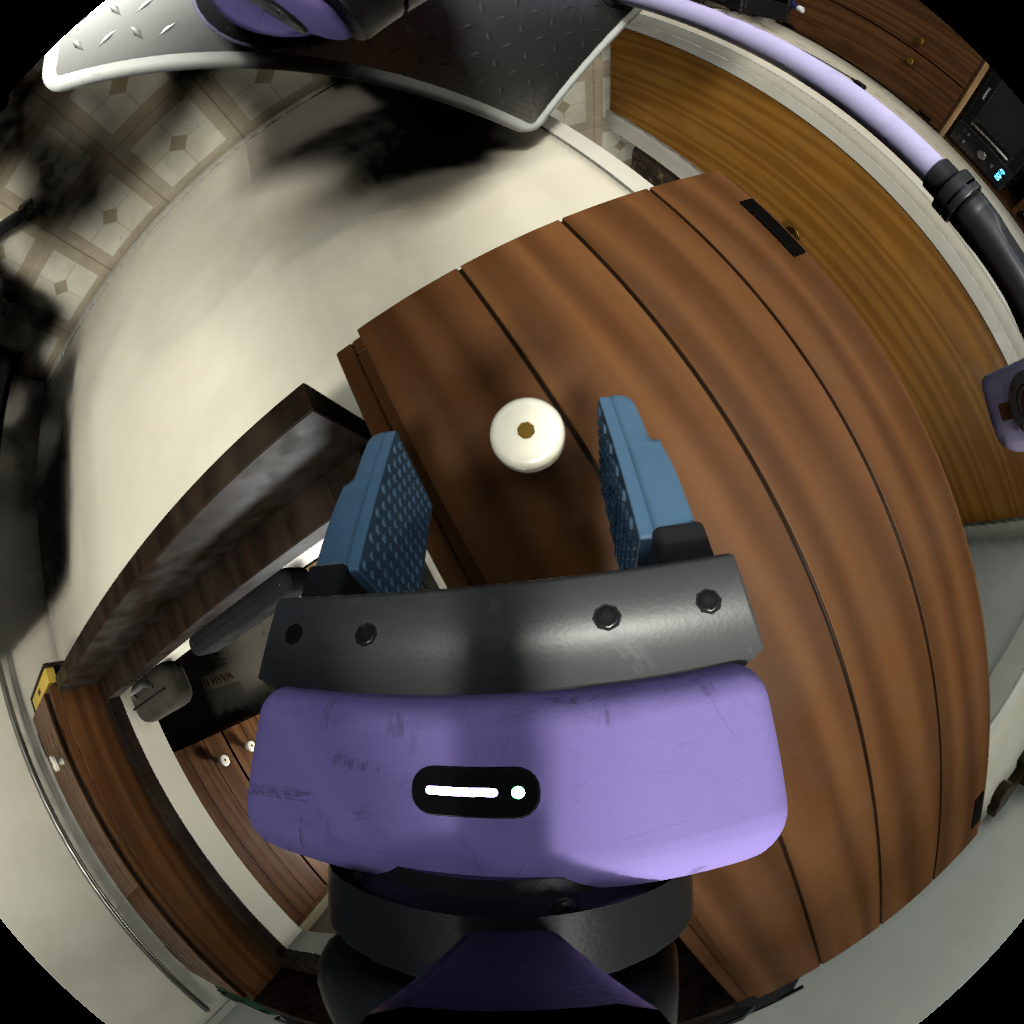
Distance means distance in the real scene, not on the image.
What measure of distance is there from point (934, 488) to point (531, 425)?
28.3 cm

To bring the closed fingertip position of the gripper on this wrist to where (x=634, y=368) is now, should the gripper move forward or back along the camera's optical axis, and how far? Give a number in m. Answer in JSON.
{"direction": "forward", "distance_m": 0.066}

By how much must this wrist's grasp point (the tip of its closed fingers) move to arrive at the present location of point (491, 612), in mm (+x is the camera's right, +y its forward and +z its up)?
(-1, -64, -36)

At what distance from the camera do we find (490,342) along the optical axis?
0.21m

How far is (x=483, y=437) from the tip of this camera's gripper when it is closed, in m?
0.08

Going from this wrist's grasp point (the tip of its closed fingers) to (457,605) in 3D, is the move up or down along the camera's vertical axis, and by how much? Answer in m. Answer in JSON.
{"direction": "down", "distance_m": 0.035}

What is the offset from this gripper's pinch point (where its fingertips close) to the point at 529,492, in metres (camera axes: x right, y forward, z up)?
(0.011, 0.068, -0.009)

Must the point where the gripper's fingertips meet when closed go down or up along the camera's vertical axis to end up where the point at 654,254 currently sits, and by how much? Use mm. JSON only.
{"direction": "up", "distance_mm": 144}

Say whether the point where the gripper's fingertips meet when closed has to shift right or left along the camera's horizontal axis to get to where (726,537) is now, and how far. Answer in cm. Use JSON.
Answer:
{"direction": "right", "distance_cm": 11.2}

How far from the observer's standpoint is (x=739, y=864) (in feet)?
0.51

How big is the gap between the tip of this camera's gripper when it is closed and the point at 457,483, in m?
0.08

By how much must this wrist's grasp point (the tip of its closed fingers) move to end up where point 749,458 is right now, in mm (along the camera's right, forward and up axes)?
(130, 55, 10)

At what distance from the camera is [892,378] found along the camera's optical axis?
0.555 ft

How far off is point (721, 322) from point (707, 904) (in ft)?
1.28

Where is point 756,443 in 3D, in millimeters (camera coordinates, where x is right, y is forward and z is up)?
(132, 183, 37)

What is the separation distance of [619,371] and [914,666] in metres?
0.28

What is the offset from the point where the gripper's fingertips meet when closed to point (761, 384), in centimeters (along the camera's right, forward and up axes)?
(14.4, 5.5, 5.4)

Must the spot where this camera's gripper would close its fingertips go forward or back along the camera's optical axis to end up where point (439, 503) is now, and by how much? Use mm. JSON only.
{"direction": "forward", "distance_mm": 91}

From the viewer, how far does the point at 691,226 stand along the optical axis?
0.20 metres

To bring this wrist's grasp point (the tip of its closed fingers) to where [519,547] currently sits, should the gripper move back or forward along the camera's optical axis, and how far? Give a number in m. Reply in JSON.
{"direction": "forward", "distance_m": 0.066}
